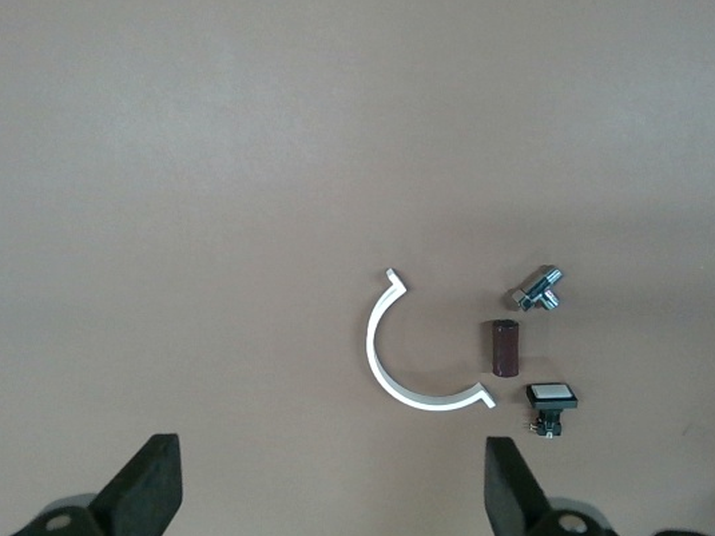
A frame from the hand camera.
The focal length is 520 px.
Checking: how far is pixel (304, 340) from my camera right now? (in millimeters) Number only.
617
What distance is pixel (468, 350) from the camera at? (in millimeters) Number only.
610
Please give distance of pixel (468, 350) from pixel (138, 310). (in millimeters) Number only.
395
What's the range from the camera to pixel (31, 473)? (in millimeters) Number only.
668
From the viewpoint of this shot, is pixel (58, 253) under 1000 mm away? (Y/N)
Y
Less than 1000 mm between the lens and pixel (138, 310)? (Y/N)
Y
